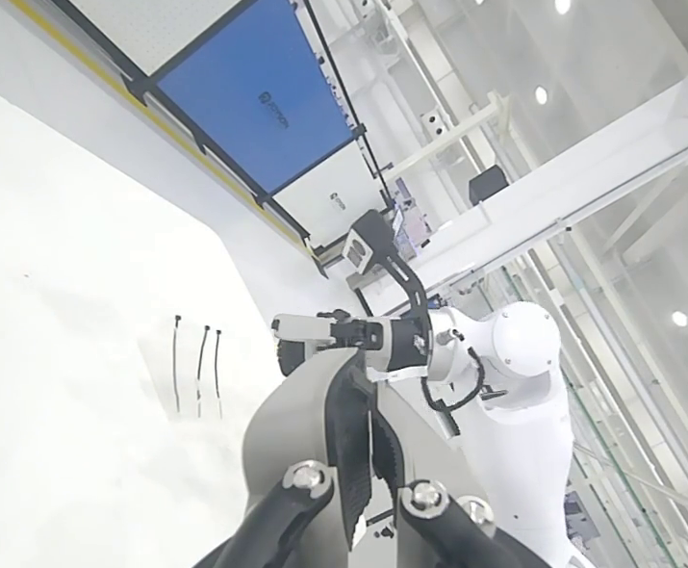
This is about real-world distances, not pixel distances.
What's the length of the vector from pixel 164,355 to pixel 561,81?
4.60 m
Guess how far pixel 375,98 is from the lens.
5.41 m
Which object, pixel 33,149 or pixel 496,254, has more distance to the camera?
pixel 496,254
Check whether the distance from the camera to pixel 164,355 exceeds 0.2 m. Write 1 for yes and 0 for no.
1
